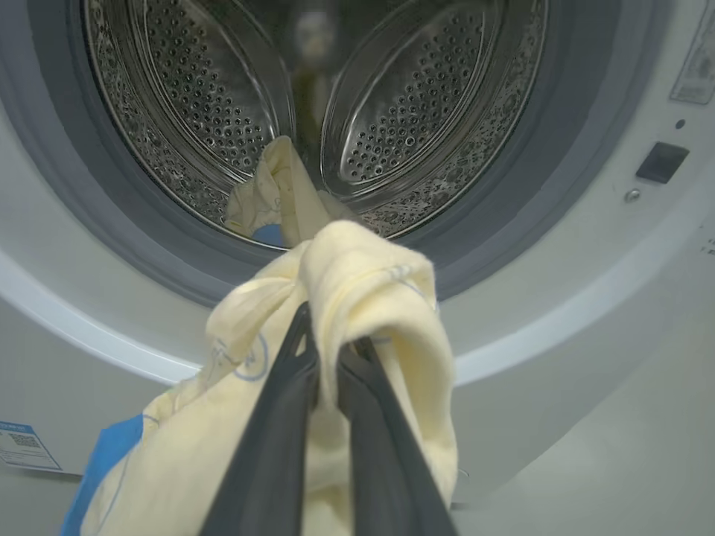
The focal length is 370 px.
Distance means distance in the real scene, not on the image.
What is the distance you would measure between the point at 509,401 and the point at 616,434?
1.545 ft

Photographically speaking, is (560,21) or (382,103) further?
(382,103)

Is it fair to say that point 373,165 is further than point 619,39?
Yes

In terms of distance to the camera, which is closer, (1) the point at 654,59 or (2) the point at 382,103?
(1) the point at 654,59

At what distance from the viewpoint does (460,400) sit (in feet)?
1.054

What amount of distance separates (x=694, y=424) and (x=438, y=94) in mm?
759

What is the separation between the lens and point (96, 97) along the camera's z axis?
211 mm

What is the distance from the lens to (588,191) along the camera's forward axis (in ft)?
0.732

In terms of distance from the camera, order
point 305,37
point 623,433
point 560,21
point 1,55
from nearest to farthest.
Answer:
point 1,55, point 560,21, point 305,37, point 623,433

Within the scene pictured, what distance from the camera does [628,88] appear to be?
0.598ft

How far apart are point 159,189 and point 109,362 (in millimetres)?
127

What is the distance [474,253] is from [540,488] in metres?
0.471

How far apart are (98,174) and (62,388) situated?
0.160 metres

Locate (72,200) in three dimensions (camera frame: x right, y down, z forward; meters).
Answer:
(-0.163, -0.038, 0.195)

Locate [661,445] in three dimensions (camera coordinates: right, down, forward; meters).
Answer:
(0.517, 0.303, 0.656)

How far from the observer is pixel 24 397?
24.5 centimetres

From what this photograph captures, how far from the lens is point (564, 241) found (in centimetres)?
24.7

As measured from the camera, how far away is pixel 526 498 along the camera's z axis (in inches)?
20.66

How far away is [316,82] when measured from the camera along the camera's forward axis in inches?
18.88

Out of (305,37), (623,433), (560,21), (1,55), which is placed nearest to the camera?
(1,55)

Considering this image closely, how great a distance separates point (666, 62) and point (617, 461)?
0.644m

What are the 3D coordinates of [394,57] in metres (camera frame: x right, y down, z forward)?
(0.048, -0.274, 0.475)

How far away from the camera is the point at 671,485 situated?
0.599 metres
